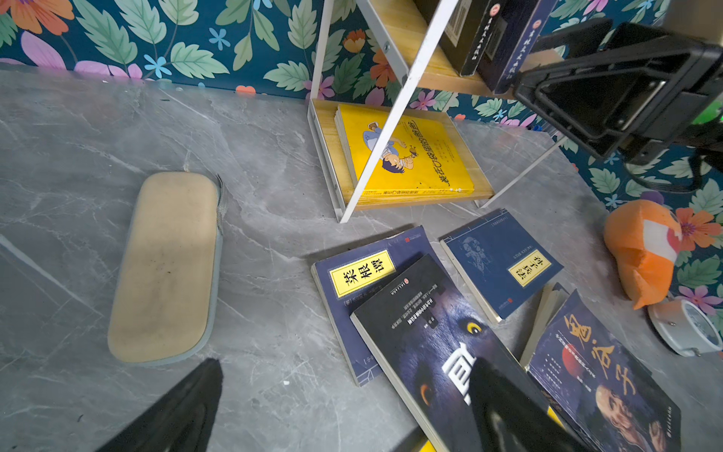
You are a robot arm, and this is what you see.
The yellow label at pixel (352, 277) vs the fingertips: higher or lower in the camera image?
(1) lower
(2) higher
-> 2
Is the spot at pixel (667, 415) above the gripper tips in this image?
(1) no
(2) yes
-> 1
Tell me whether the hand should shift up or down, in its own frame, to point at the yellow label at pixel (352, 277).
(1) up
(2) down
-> 2
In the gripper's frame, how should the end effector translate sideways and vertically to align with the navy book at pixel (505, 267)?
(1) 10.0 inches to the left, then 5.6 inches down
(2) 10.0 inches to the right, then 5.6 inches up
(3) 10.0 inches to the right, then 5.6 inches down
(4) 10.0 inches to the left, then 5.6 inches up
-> 3
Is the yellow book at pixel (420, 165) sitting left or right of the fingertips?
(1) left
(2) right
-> 2
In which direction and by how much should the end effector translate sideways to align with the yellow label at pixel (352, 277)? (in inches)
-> 0.4 inches to the right
